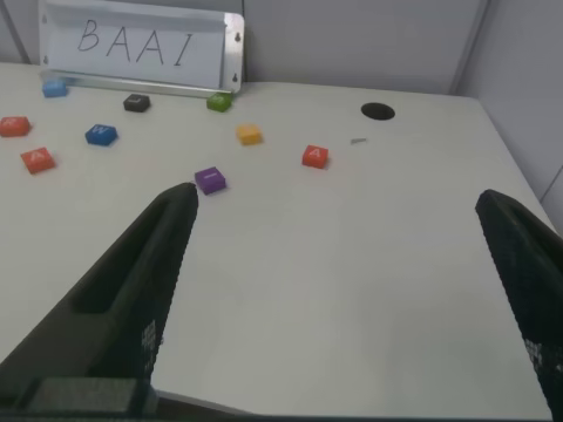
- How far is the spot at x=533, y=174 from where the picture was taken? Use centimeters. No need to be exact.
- 54 cm
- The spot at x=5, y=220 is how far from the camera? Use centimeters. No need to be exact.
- 44 cm
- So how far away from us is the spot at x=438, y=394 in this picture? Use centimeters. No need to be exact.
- 31 cm
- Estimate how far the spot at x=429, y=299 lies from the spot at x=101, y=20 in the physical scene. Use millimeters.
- 662 mm
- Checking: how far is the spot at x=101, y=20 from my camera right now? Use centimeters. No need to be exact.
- 65 cm
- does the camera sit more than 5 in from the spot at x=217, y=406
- yes
